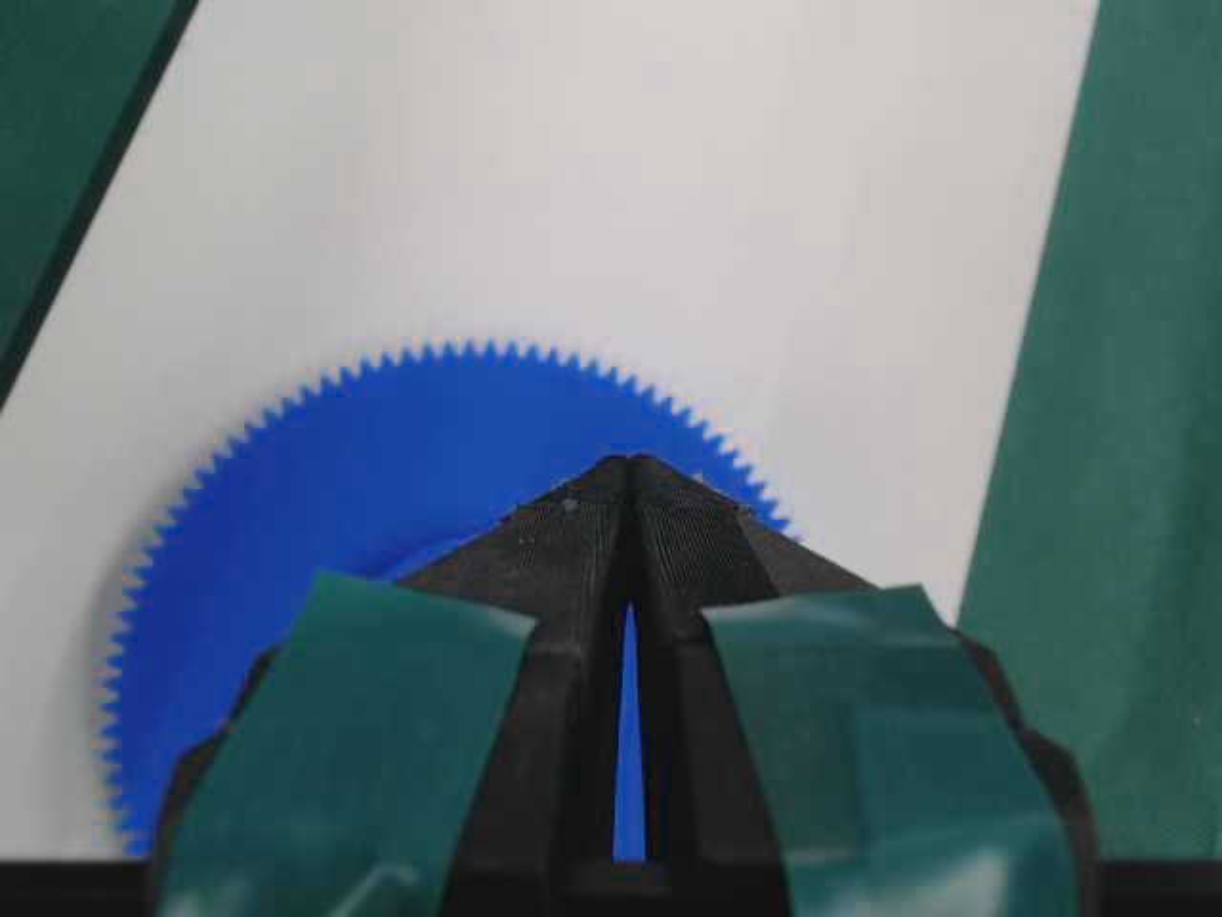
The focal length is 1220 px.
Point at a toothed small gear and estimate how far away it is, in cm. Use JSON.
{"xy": [401, 459], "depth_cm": 26.6}
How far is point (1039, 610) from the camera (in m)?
0.28
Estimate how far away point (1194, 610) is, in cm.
27.8
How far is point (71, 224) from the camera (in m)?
0.29
